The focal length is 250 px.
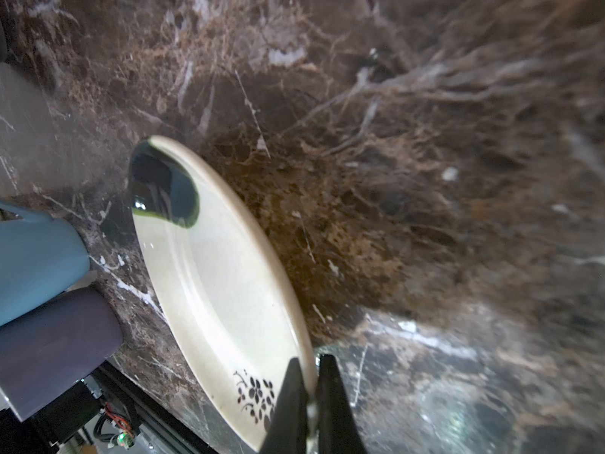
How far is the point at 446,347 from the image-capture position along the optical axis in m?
0.10

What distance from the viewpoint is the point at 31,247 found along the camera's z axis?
9.09 inches

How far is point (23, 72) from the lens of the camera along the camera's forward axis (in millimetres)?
205

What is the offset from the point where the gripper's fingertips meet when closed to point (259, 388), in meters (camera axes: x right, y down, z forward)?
(-0.027, 0.035, 0.049)

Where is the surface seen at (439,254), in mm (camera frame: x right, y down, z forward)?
(48, 9, 86)

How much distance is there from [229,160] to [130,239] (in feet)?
0.44

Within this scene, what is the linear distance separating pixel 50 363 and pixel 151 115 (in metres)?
0.25

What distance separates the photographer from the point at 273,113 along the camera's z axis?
10.2cm

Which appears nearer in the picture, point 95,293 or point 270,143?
point 270,143

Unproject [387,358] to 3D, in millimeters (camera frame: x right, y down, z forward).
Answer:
(38, 54, 111)

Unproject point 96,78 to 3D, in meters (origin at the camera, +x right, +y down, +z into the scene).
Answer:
(-0.123, -0.083, 0.157)

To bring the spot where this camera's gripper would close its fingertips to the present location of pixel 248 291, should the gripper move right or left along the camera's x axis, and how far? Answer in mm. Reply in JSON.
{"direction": "left", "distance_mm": 32}

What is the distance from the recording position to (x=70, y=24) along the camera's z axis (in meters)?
0.15

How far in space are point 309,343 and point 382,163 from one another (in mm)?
62

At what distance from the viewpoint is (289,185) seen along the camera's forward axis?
109 millimetres

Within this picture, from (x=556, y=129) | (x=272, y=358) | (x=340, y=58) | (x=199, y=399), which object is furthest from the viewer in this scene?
(x=199, y=399)

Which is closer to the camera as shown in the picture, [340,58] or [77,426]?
[340,58]

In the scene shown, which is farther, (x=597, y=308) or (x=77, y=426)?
(x=77, y=426)

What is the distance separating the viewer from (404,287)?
0.10m

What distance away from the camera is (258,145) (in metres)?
0.11

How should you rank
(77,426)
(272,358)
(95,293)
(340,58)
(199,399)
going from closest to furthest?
(340,58)
(272,358)
(199,399)
(95,293)
(77,426)

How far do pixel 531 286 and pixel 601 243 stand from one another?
0.063 ft

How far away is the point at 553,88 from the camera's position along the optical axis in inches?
2.31

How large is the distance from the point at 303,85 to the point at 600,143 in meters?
0.08

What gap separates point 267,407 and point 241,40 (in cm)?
16.2

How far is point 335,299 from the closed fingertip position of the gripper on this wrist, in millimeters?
31

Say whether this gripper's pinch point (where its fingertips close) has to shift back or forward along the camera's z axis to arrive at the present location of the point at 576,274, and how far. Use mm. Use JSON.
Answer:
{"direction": "back", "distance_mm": 27}
